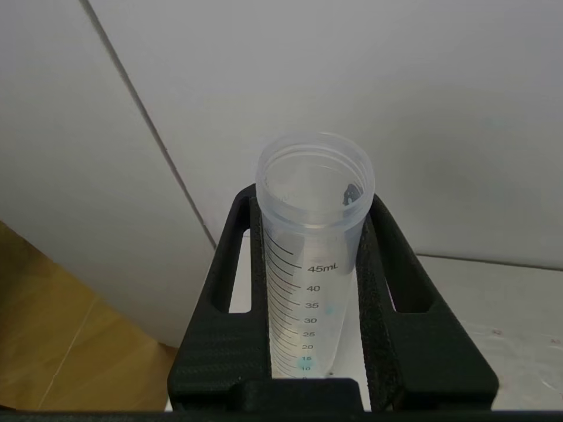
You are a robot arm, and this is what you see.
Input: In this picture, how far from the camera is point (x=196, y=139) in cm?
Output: 33.0 cm
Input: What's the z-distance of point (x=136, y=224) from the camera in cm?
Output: 50.0 cm
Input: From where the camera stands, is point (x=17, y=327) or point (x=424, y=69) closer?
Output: point (x=424, y=69)
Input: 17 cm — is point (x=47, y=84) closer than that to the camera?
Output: nope
